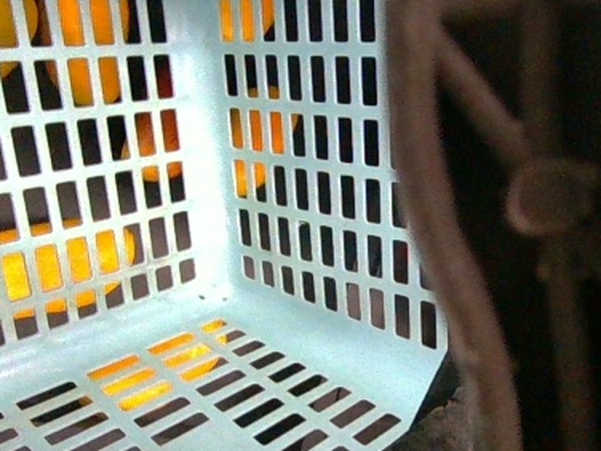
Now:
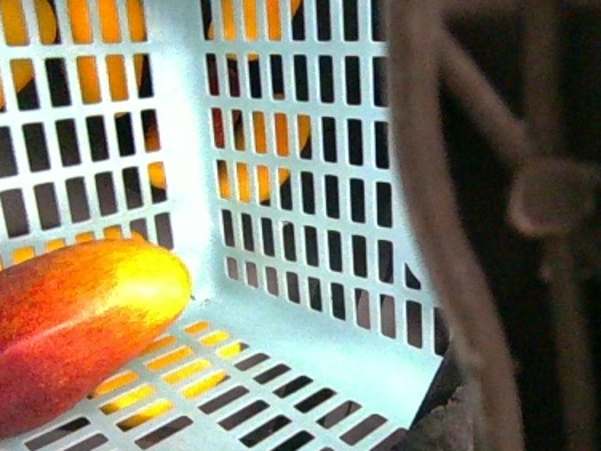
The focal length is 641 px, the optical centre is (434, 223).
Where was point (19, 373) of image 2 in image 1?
moved
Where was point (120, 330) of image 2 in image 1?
moved
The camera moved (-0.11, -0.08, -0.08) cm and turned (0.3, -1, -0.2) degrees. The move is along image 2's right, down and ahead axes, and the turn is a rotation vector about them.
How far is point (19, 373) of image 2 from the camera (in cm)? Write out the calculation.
Same point in image 1: it moved, so can't triangulate
Estimated depth ≈ 22.3 cm
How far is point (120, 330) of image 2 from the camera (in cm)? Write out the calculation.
Same point in image 1: it moved, so can't triangulate
Estimated depth ≈ 25.2 cm
